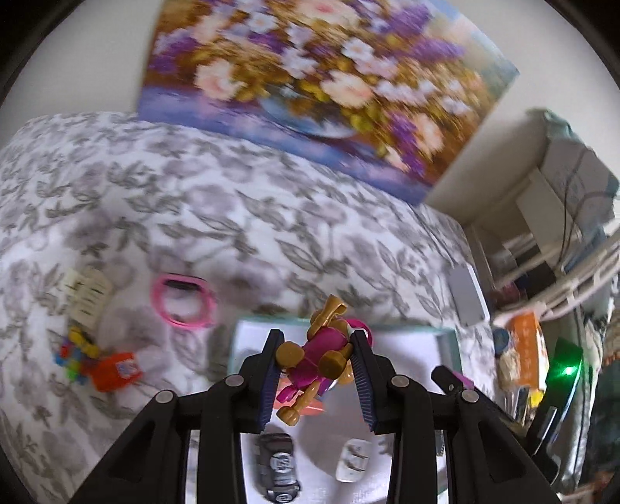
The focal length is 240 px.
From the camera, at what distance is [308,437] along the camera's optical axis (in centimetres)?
18.6

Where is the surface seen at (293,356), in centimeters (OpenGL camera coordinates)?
(-0.8, -3.5, -9.5)

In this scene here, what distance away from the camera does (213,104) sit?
0.29 m

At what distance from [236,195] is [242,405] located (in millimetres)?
255

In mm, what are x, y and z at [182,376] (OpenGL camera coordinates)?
(-115, -91, -172)

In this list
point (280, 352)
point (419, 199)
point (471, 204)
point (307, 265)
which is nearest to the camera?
point (280, 352)

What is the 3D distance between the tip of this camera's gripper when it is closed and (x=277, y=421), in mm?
118

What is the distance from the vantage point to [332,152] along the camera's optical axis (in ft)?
1.21

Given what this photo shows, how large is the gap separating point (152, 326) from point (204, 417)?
0.563 feet

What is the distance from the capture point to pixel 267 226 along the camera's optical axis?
28.1 cm

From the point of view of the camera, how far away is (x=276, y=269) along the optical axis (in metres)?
0.25

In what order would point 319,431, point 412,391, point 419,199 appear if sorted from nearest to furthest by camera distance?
point 412,391
point 319,431
point 419,199

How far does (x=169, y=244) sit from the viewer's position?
21.8 centimetres

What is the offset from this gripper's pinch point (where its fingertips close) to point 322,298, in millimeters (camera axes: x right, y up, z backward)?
(9, 6, -134)

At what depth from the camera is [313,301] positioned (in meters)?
0.26

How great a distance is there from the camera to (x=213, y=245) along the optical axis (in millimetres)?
237

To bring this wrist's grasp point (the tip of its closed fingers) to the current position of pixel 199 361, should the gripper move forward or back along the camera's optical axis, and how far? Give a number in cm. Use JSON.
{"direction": "forward", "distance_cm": 5.4}

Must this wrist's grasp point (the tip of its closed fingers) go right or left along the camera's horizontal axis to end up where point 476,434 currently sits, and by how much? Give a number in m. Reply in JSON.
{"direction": "right", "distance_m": 0.045}

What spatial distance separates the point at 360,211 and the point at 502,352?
413 millimetres

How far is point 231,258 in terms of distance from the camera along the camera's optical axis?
0.24 m

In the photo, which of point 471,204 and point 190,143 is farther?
point 471,204

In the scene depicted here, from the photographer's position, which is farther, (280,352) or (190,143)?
(190,143)

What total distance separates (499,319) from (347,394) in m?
0.41

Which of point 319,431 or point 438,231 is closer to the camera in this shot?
point 319,431

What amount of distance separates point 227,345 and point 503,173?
2.234 feet

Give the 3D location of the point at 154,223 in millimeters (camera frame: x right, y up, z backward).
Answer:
(-178, 54, -219)

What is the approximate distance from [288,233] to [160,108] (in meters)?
0.33
